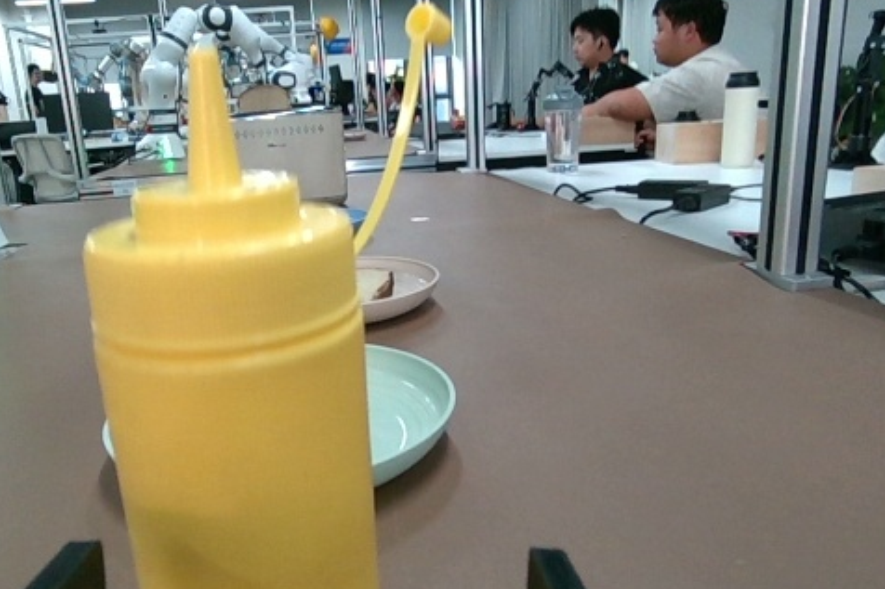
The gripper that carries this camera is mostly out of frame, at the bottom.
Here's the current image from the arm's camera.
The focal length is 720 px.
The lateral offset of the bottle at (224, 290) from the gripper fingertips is 0.7 inches left.
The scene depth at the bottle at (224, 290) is 5.5 inches.
